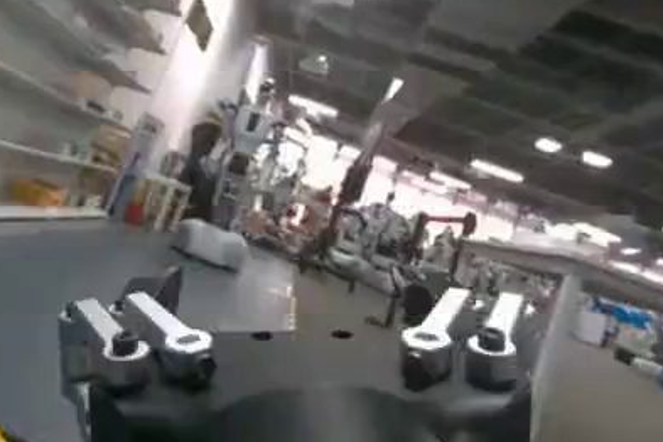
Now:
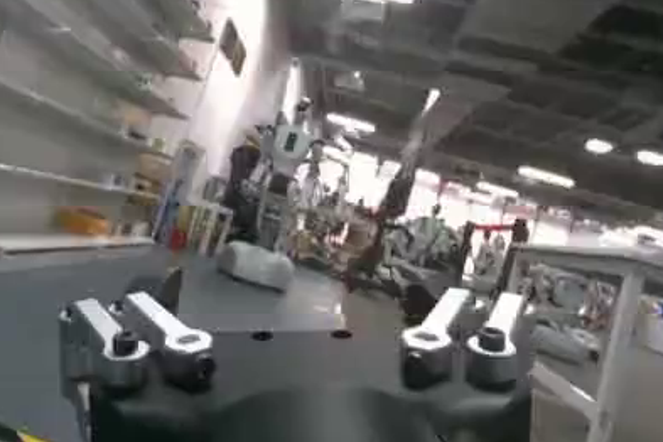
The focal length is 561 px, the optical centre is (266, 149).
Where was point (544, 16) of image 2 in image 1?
[508, 15]
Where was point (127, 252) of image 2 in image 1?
[79, 224]
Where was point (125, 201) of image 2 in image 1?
[80, 173]
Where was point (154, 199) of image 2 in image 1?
[110, 173]
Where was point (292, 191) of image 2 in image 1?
[251, 171]
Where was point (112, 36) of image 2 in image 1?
[74, 2]
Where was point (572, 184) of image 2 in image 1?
[520, 180]
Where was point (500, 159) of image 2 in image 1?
[454, 151]
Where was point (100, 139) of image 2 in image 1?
[57, 108]
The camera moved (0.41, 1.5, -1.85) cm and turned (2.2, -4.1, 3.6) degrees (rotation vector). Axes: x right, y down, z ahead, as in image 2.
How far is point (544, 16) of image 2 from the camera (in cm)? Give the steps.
Same point in image 1: (508, 15)
Lens distortion: small
Corrected for the turn = (508, 15) rotated by (-2.2, 4.1, -3.6) degrees = (546, 17)
Disparity in x = 546 - 544 = 2 px, too small to triangulate
Depth ~ 523.7 cm
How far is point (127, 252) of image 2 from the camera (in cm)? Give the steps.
Same point in image 1: (79, 224)
Lens distortion: small
Corrected for the turn = (79, 224) rotated by (-2.2, 4.1, -3.6) degrees = (127, 254)
Disparity in y = 254 - 252 = 2 px, too small to triangulate
Depth ~ 395.5 cm
